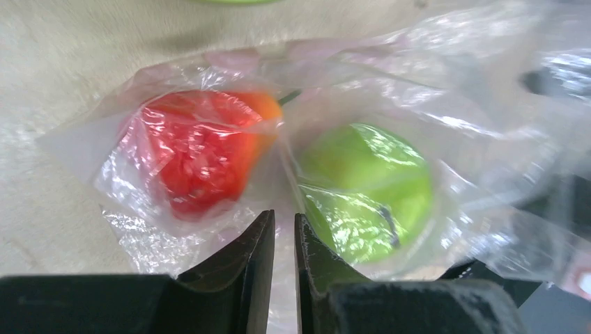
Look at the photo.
What's the forward offset of the green apple at (364,175) from the fingertips along the tool axis?
2.2 cm

